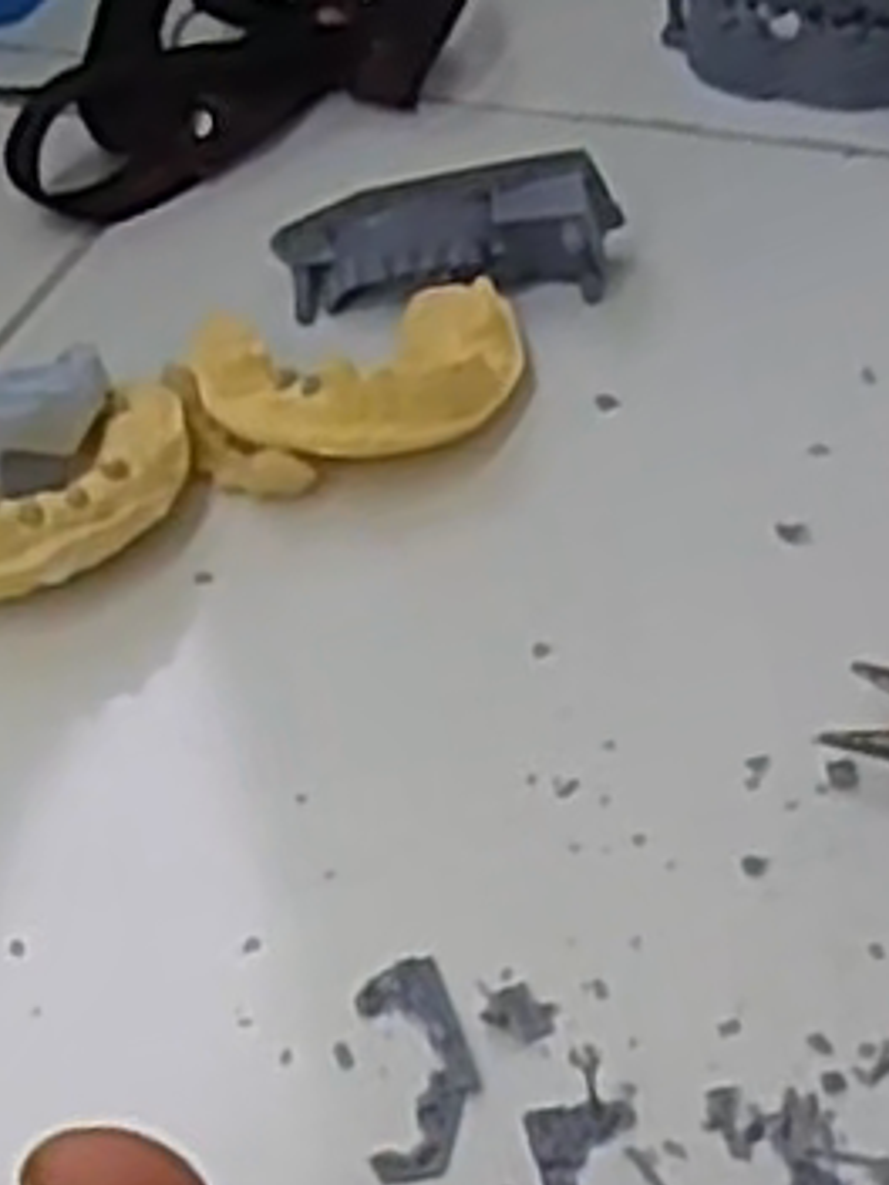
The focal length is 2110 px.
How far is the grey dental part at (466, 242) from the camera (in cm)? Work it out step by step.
Endpoints: (291, 274), (626, 219)
Physical size: about 7.9 cm
Apparent size = sqrt((626 - 291)^2 + (274 - 219)^2) = 339 px
Distance = focal length * physical size / apparent size = 2110 * 7.9 / 339 = 49.2 cm
